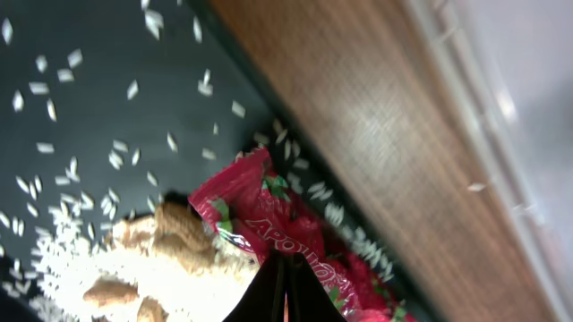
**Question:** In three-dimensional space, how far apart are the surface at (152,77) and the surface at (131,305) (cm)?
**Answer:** 11.1 cm

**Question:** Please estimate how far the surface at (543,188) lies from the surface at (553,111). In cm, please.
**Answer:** 3.4 cm

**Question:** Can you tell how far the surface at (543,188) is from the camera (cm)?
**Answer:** 12.7 cm

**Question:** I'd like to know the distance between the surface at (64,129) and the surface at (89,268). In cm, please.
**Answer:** 6.9 cm

